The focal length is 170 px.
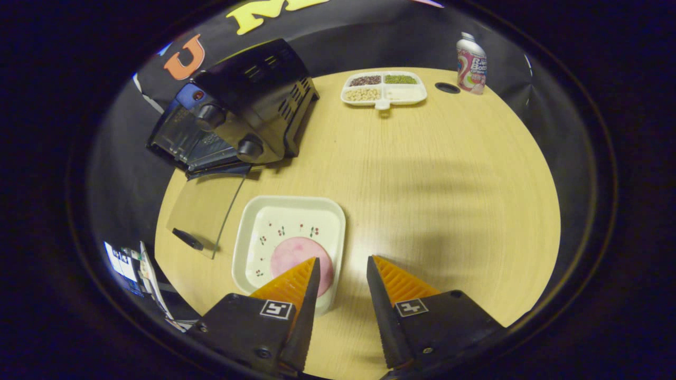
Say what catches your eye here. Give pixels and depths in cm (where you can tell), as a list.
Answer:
- oven [248,111]: 13.6 cm
- white square plate [274,211]: 20.2 cm
- bottle [471,63]

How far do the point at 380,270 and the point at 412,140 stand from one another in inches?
6.77

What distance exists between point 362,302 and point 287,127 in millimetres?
254

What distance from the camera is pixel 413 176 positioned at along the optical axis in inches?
6.66

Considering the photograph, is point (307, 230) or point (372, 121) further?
point (372, 121)

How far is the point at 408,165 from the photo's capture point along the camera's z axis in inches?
6.91

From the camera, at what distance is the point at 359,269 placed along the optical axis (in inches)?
5.74

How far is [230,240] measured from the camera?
0.206m

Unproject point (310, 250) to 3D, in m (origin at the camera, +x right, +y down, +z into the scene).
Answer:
(-0.030, 0.066, 0.163)

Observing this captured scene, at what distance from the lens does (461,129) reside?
171 mm

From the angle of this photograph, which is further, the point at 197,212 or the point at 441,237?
the point at 197,212

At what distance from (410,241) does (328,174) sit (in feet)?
0.416

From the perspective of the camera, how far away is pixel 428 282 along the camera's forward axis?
0.392ft

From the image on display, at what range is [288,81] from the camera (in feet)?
0.629

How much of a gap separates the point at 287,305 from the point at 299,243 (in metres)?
0.109

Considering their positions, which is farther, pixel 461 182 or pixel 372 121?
pixel 372 121

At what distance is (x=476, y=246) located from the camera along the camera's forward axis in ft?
0.381

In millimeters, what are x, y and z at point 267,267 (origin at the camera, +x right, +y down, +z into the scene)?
(-86, 100, 170)
